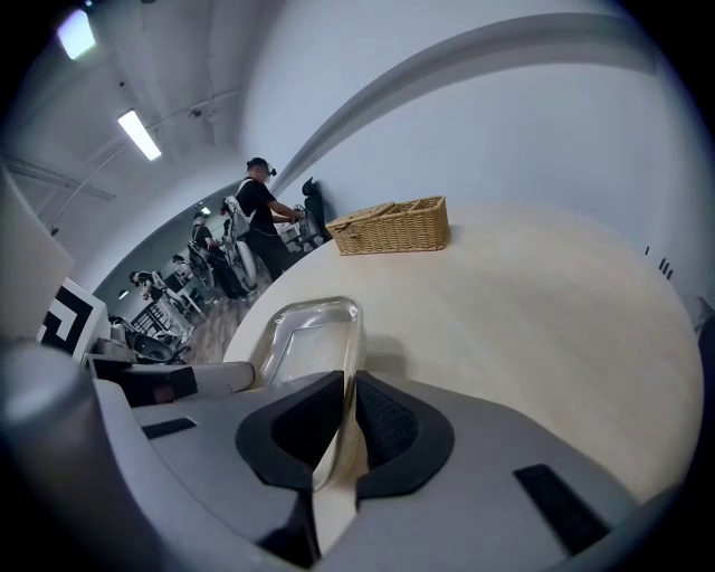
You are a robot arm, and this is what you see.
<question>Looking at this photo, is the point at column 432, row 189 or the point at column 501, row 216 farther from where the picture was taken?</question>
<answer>The farther one is the point at column 432, row 189.</answer>
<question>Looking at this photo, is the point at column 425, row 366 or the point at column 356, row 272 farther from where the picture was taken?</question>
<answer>The farther one is the point at column 356, row 272.</answer>
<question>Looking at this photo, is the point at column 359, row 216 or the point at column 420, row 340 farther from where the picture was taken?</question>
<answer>The farther one is the point at column 359, row 216.</answer>
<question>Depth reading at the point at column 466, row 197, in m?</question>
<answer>Somewhere near 0.807 m.</answer>
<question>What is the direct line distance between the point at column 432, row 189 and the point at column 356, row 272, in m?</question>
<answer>Approximately 0.929 m.</answer>
